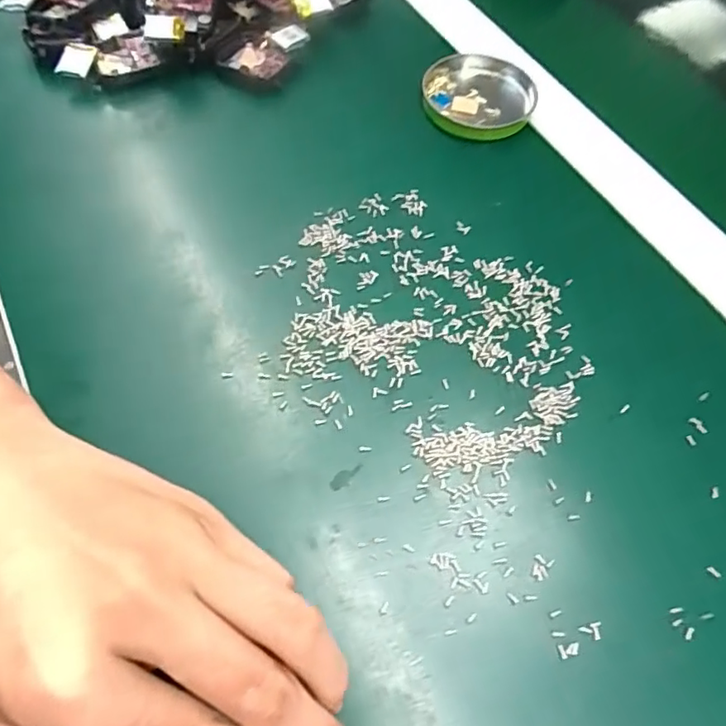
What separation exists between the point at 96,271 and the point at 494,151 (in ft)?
0.780

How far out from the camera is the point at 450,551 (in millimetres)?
215

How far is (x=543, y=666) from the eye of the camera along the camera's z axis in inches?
7.77

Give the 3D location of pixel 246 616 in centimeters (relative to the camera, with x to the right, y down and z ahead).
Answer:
(-3.2, 6.9, 15.6)

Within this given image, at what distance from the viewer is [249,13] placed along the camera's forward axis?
356 mm

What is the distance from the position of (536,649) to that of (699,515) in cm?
8.6

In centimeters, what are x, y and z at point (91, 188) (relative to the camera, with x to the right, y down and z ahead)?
(-15.3, -9.8, 32.1)

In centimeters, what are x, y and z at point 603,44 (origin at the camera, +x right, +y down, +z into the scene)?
(58.7, -77.9, 139.5)

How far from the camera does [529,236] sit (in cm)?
29.2

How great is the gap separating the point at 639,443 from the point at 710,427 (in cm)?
3.3

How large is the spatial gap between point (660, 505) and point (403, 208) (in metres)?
0.183

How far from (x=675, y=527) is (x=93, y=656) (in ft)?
0.674

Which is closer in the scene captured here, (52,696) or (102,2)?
(52,696)

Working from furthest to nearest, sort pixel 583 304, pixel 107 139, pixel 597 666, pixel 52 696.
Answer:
pixel 107 139
pixel 583 304
pixel 597 666
pixel 52 696

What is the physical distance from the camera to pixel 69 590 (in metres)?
0.137

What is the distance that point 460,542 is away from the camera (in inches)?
8.54

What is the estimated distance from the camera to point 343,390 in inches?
9.70

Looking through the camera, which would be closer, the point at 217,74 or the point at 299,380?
the point at 299,380

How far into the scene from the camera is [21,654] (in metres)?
0.128

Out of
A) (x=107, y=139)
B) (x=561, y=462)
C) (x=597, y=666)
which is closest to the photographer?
(x=597, y=666)

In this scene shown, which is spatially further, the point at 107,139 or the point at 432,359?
the point at 107,139

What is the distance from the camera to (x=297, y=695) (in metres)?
0.160

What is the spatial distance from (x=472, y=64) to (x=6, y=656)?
1.194 feet
